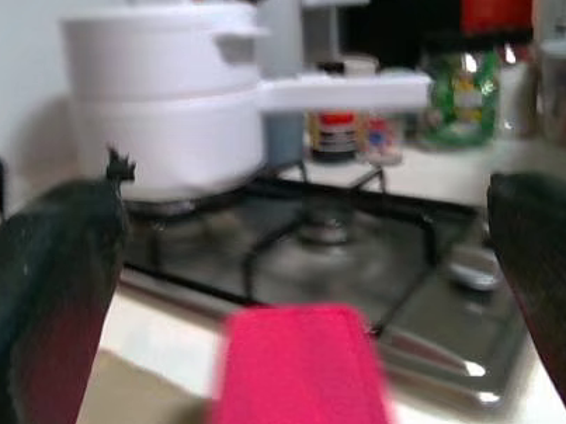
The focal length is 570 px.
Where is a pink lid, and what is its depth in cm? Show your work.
Pixel: (298, 381)
Endpoints: (218, 384), (385, 384)
Apparent size = 385 - 218 = 167 px
Real size ≈ 6.3 cm
Depth = focal length × real size / apparent size = 570 × 6.3 / 167 = 21.5 cm
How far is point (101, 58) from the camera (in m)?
0.49
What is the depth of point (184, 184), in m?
0.51
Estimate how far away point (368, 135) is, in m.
0.75
